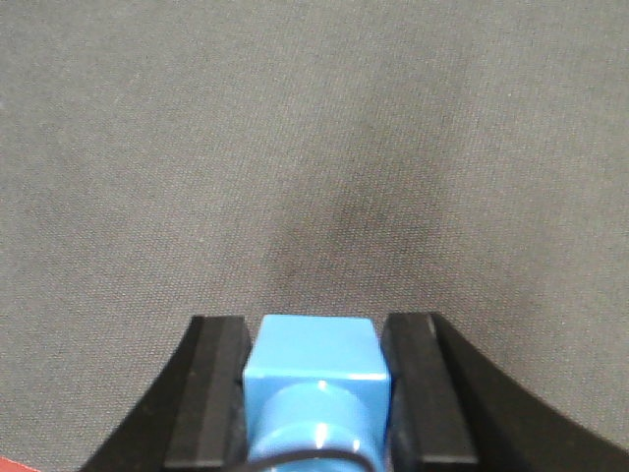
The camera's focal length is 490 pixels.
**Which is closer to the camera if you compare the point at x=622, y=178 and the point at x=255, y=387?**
the point at x=255, y=387

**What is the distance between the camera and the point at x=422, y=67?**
307 mm

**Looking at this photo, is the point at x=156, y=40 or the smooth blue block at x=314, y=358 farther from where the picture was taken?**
the point at x=156, y=40

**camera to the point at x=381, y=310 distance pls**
276 mm

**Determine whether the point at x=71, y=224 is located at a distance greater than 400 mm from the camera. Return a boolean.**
false

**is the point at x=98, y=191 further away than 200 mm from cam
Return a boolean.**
true

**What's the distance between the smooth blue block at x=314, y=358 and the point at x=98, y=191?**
246 mm

